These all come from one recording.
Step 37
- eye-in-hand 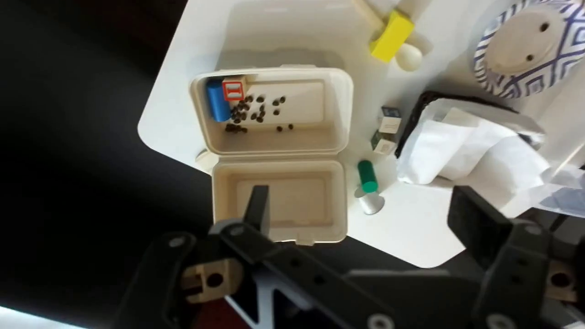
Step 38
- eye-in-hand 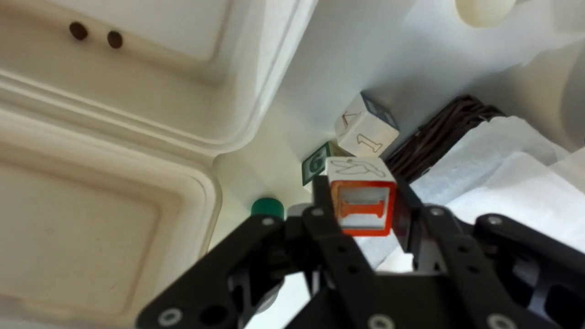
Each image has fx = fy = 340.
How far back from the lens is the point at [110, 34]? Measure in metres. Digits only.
0.199

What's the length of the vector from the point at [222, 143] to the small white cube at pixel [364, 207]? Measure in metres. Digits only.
0.094

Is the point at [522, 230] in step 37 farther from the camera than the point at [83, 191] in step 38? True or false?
False

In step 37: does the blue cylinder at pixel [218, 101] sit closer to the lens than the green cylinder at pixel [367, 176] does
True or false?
True

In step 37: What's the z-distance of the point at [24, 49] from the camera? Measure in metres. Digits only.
0.766

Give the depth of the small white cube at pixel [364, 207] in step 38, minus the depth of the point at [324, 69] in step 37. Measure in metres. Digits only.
-0.310

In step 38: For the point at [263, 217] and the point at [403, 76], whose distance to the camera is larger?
point at [403, 76]

